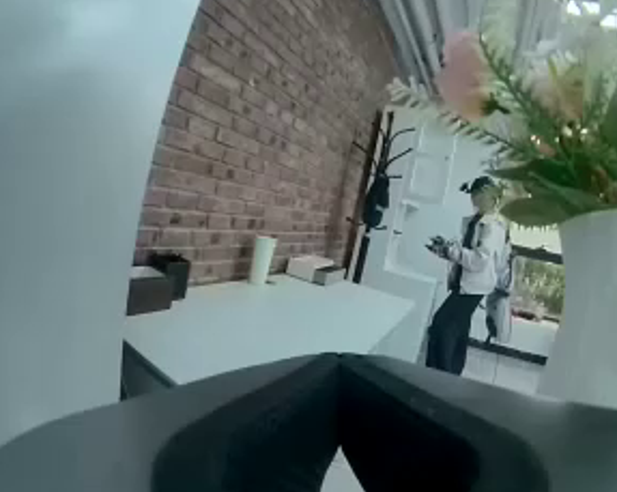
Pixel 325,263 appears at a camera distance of 163.0 centimeters.
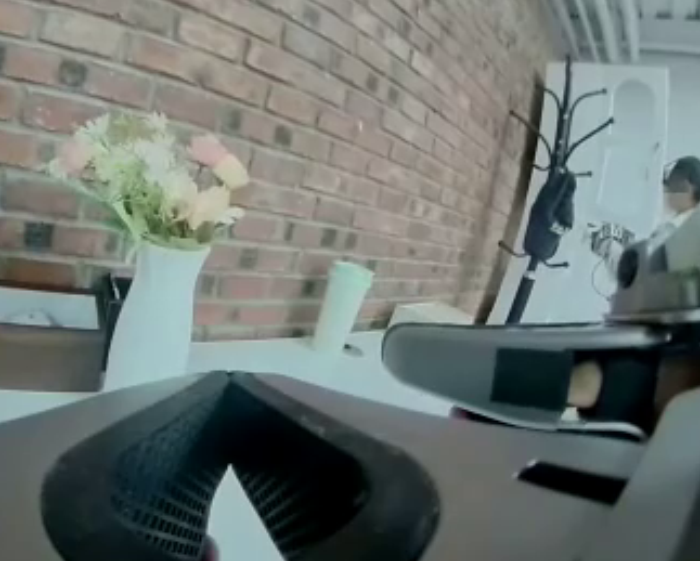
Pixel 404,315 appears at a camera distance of 94.0 centimeters.
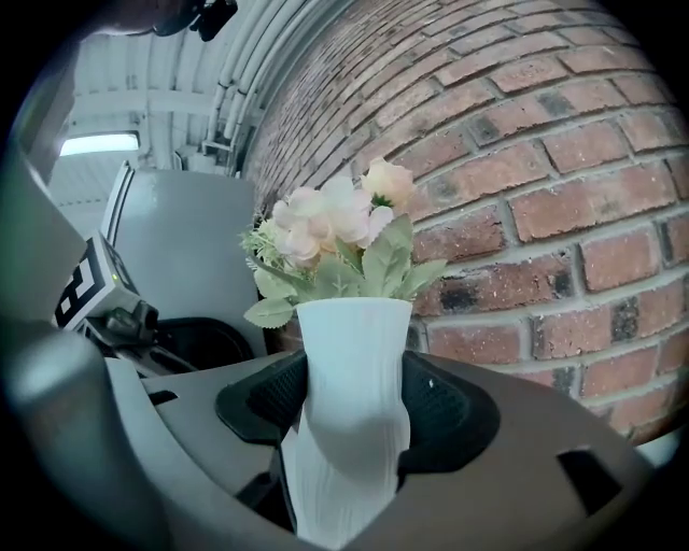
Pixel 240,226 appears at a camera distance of 51.4 centimeters.
